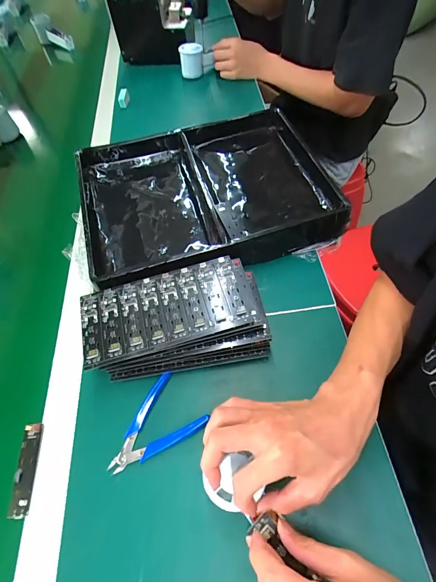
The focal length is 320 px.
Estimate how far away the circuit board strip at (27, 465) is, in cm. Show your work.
Edges: (34, 423), (16, 519)
Actual size ≈ 11.1 cm
Apparent size = √((34 - 16)² + (519 - 423)²) = 98 px
Distance = focal length · actual size / apparent size = 320 · 11.1 / 98 = 36.2 cm
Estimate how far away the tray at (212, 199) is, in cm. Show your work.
Edges: (87, 259), (349, 204)
Actual size ≈ 43.3 cm
Apparent size = √((349 - 87)² + (259 - 204)²) = 268 px
Distance = focal length · actual size / apparent size = 320 · 43.3 / 268 = 51.7 cm
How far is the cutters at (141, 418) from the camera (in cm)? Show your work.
Edges: (170, 373), (113, 474)
Actual size ≈ 13.4 cm
Apparent size = √((170 - 113)² + (474 - 373)²) = 116 px
Distance = focal length · actual size / apparent size = 320 · 13.4 / 116 = 37.0 cm
